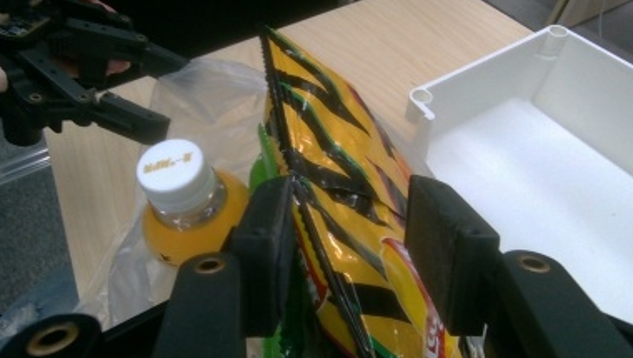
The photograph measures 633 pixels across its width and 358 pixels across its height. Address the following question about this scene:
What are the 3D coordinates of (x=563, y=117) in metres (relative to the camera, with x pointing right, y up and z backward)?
(0.260, 0.065, -0.377)

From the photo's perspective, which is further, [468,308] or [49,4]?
[49,4]

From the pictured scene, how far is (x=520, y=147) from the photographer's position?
1.199ft

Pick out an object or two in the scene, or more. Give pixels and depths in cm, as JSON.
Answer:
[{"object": "bottle", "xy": [177, 205], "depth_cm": 15.8}, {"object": "snack bag", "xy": [332, 137], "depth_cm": 13.8}]

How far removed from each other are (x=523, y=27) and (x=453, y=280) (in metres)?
0.538

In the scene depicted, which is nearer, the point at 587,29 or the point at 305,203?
the point at 305,203

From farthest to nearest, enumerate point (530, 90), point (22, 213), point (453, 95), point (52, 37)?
point (22, 213), point (530, 90), point (453, 95), point (52, 37)

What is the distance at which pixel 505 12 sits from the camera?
1.661 metres

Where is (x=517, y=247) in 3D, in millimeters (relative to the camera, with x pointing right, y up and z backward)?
(170, -58, -304)

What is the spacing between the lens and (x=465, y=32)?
19.10 inches

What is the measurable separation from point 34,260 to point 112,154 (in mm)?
912

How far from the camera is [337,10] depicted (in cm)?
52.2

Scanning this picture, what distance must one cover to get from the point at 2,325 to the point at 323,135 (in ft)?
1.290

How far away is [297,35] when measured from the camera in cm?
48.9

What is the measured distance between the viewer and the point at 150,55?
25.9 centimetres

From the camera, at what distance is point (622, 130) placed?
1.100 ft

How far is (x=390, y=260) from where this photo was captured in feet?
0.319
